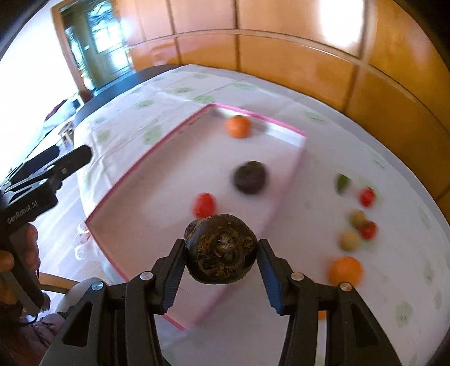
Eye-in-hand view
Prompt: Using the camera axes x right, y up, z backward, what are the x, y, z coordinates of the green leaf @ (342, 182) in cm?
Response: (18.6, 2.2, -21.7)

